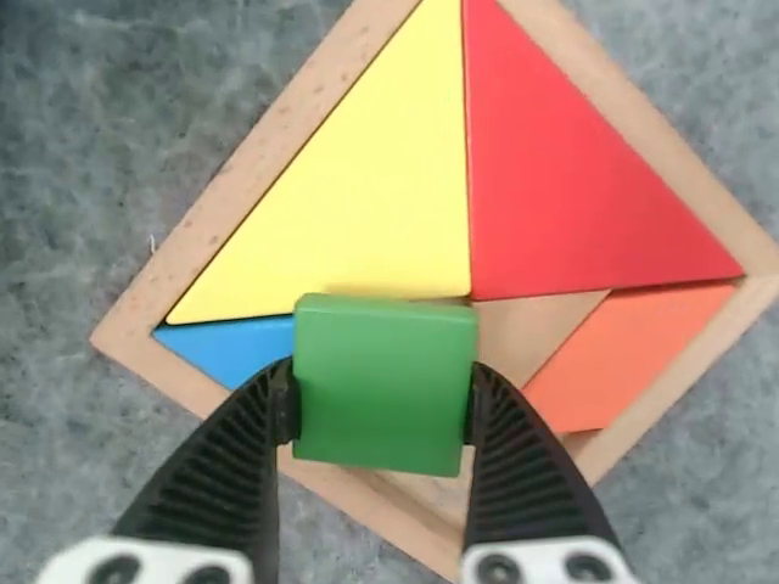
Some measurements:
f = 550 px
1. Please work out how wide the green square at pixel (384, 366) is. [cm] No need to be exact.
Close to 4 centimetres.
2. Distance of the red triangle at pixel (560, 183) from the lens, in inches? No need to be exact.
Somewhere near 5 inches.
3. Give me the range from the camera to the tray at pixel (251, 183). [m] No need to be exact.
Its depth is about 0.12 metres.
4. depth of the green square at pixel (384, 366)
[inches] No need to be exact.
Its depth is about 4 inches.
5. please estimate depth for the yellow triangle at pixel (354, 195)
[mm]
122 millimetres.
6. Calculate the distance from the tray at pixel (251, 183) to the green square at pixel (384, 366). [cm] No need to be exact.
5 centimetres
